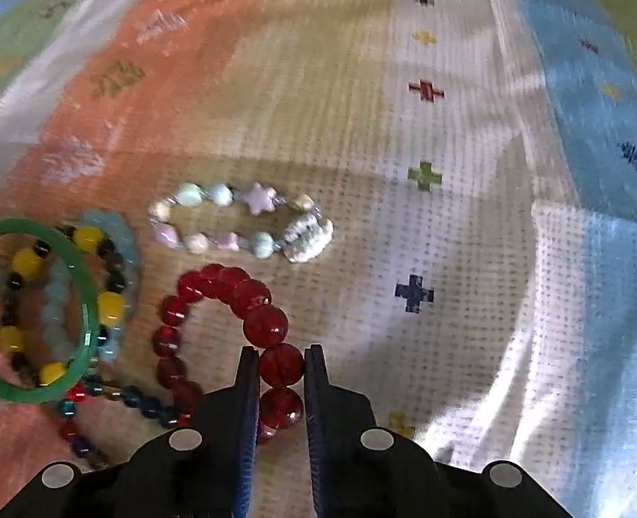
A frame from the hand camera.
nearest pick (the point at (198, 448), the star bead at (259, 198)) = The point at (198, 448).
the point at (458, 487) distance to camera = 6.6 cm.
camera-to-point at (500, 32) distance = 24.7 cm.
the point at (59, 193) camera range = 19.2 cm.
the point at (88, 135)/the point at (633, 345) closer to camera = The point at (633, 345).
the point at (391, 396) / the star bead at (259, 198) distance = 10.0 cm.
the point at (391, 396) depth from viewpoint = 14.9 cm.
